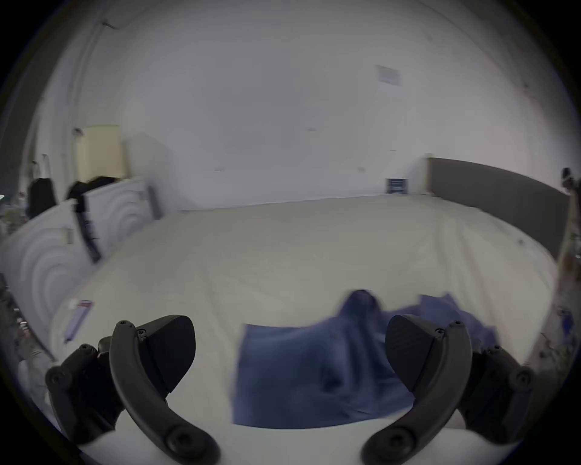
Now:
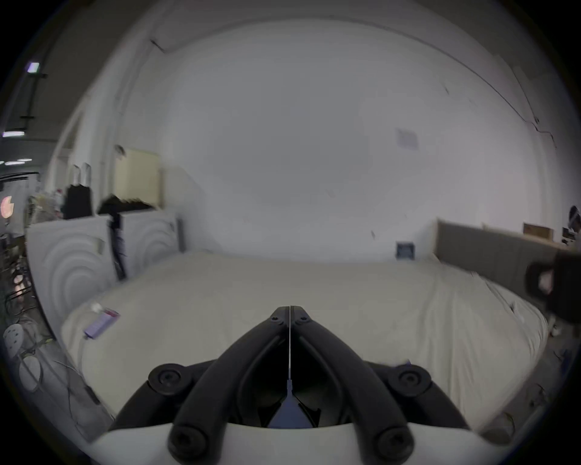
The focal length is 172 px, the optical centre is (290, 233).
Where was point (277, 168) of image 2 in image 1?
[249, 108]
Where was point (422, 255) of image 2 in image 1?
[416, 191]
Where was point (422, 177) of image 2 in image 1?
[409, 112]
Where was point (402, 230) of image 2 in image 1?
[390, 166]
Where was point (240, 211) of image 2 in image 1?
[213, 161]
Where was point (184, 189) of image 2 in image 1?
[150, 153]
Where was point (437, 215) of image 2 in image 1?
[427, 153]
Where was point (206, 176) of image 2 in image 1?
[171, 132]
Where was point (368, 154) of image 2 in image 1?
[349, 87]
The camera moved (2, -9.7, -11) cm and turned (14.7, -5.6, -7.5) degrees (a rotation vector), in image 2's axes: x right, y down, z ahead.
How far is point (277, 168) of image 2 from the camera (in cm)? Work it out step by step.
Match in image 1: (249, 108)
Lens distortion: too large to triangulate
Estimated depth ≈ 122.7 cm
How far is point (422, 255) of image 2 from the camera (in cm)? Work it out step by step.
Match in image 1: (416, 191)
Lens distortion: too large to triangulate
Estimated depth ≈ 119.3 cm
